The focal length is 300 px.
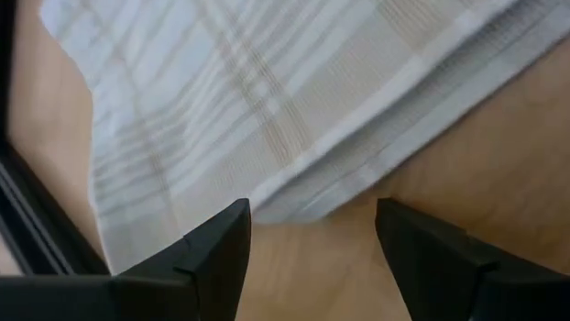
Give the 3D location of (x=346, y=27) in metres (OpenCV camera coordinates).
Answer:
(0.024, -0.050, 0.113)

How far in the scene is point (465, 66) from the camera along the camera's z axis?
94 millimetres

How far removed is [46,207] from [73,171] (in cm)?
5.7

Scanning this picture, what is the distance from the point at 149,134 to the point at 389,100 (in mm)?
142

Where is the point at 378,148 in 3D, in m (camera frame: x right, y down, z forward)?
(0.034, -0.005, 0.110)

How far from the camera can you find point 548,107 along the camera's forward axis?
0.083 meters

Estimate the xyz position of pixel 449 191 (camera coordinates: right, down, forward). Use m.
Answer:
(0.054, 0.010, 0.098)

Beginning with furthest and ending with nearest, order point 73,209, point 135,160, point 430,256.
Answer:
point 73,209 > point 135,160 > point 430,256

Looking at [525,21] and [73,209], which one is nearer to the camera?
[525,21]

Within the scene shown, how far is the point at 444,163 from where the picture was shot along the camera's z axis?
0.323 ft

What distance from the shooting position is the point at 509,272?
0.055 m

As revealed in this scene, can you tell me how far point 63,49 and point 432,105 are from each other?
0.276 m

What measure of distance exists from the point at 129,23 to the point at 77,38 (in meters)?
0.070

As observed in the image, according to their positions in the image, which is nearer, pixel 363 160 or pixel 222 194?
pixel 363 160

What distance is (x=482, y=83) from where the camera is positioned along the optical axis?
0.091 metres

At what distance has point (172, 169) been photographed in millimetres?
174

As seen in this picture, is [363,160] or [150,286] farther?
[363,160]

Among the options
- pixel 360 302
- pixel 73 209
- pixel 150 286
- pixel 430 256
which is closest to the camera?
pixel 150 286

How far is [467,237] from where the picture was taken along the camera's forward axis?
71mm

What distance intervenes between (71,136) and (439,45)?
27.0 cm

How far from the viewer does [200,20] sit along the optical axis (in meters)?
0.154

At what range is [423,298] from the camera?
2.95 inches

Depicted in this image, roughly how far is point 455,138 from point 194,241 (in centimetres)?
8.6
